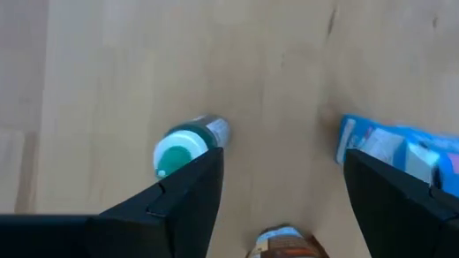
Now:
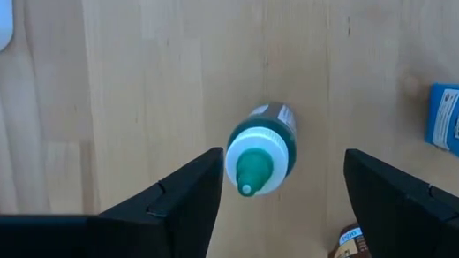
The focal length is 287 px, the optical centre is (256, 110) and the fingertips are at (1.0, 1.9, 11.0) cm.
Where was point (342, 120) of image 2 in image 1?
[269, 135]
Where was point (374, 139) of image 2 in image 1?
[294, 154]
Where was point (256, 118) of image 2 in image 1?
[187, 124]
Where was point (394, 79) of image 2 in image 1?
[314, 106]
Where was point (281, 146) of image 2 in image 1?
[200, 147]
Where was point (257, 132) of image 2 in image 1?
[184, 134]
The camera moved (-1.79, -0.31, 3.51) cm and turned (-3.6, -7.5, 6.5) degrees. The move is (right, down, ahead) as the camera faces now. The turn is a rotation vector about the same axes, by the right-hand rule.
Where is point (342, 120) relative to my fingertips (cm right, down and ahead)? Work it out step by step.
In image 1: (269, 135)
Lens distortion: small
Without the rotation = (269, 135) rotated by (3.6, 7.5, -6.5) degrees = (309, 113)
Disparity in x = 309 − 342 = -33 px
Pixels from centre = 309 − 256 = 53 px
Depth = (focal length × move right − pixels from centre × move ahead) ÷ disparity = (287 × (-1.79) − 53 × 3.51) ÷ (-33) = (-513.73 − 186.03) ÷ (-33) = -699.76 ÷ (-33) = 21.2 cm
Right of the camera = (x − centre x) × depth ÷ focal length = (342 − 256) × 21.2 ÷ 287 = 6.4 cm
Down from the camera = (y − centre y) × depth ÷ focal length = (120 − 110) × 21.2 ÷ 287 = 0.7 cm
From the fingertips = (right, down, depth) − fingertips = (6.4, 0.7, 21.2) − (1.0, 1.9, 11.0) = (5.4, -1.2, 10.2) cm
If I closed now, would that point be between the fingertips? no
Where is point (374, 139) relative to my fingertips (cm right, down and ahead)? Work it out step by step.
In image 1: (294, 154)
Lens distortion: small
Without the rotation = (294, 154) rotated by (3.6, 7.5, -6.5) degrees = (337, 130)
Disparity in x = 337 − 374 = -37 px
Pixels from centre = 337 − 256 = 81 px
Depth = (focal length × move right − pixels from centre × move ahead) ÷ disparity = (287 × (-1.79) − 81 × 3.51) ÷ (-37) = (-513.73 − 284.31) ÷ (-37) = -798.04 ÷ (-37) = 21.6 cm
Right of the camera = (x − centre x) × depth ÷ focal length = (374 − 256) × 21.6 ÷ 287 = 8.9 cm
Down from the camera = (y − centre y) × depth ÷ focal length = (139 − 110) × 21.6 ÷ 287 = 2.2 cm
From the fingertips = (right, down, depth) − fingertips = (8.9, 2.2, 21.6) − (1.0, 1.9, 11.0) = (7.9, 0.3, 10.6) cm
If I closed now, would that point be between the fingertips? no
